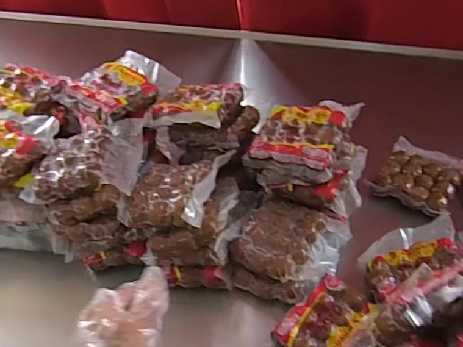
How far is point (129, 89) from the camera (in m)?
0.710
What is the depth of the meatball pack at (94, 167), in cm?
63.7
